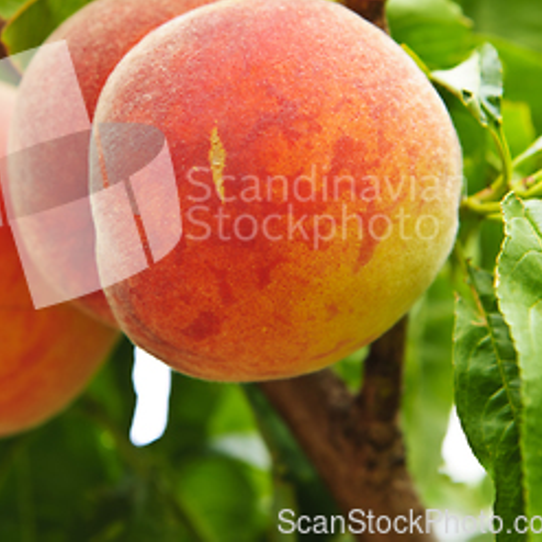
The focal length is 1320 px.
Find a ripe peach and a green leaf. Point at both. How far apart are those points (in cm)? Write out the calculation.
Ripe peach: at (275, 187), depth ≈ 22.4 cm
Green leaf: at (490, 391), depth ≈ 23.8 cm
Gap across the image ≈ 5.4 cm
Depth gap = 23.8 − 22.4 = 1.4 cm
Distance = √(gap across the image² + depth gap²) = √(5.4² + 1.4²) = 5.6 cm
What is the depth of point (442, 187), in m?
0.237
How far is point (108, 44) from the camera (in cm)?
26.1
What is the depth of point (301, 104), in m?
0.229
